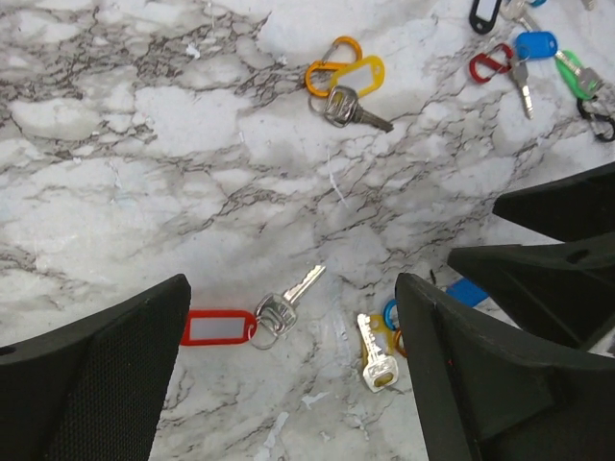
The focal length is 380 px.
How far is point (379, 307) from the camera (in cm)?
25.3
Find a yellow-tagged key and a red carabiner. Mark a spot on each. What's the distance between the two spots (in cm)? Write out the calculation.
Yellow-tagged key: at (363, 76), depth ≈ 25.7 cm
Red carabiner: at (483, 58), depth ≈ 29.3 cm
Offset across the image ≈ 10.4 cm
Depth offset = 29.3 − 25.7 = 3.6 cm
Straight-line distance = √(offset across the image² + depth offset²) = √(10.4² + 3.6²) = 11.0 cm
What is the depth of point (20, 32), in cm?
19.4
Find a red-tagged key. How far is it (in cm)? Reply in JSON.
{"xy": [216, 327], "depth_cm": 21.4}
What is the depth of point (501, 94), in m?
0.303
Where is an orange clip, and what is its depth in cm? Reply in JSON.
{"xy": [323, 64], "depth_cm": 24.6}
